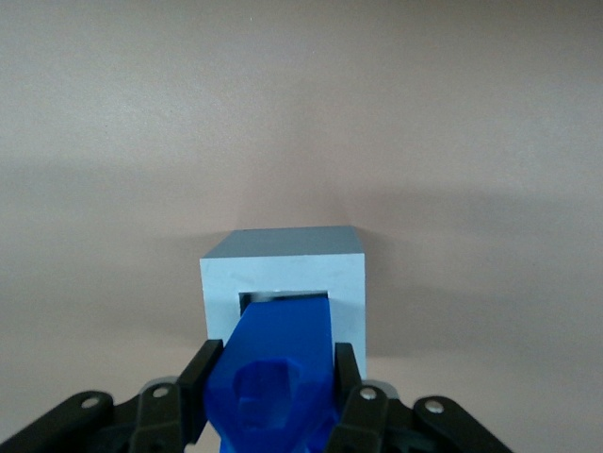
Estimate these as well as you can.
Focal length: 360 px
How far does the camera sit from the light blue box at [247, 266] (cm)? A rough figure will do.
20

